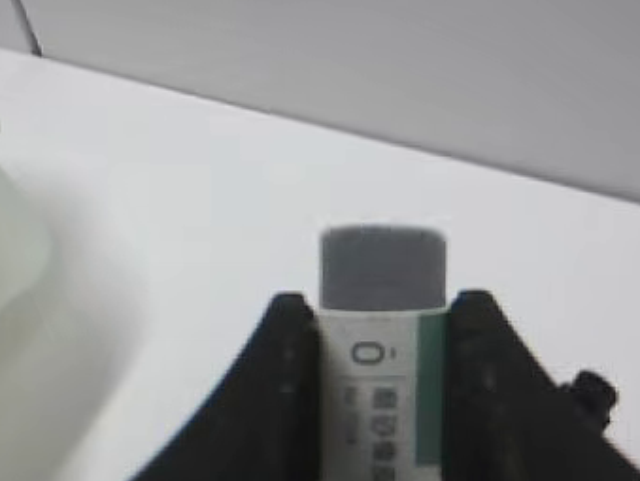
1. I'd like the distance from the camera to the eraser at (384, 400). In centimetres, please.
11.1 centimetres
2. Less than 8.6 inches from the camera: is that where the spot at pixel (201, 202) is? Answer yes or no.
No
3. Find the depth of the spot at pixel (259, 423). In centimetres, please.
8.9 centimetres
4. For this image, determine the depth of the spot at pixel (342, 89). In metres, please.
0.335 metres
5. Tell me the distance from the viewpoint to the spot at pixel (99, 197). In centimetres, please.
33.9 centimetres
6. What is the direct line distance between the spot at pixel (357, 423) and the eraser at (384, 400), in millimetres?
4 millimetres
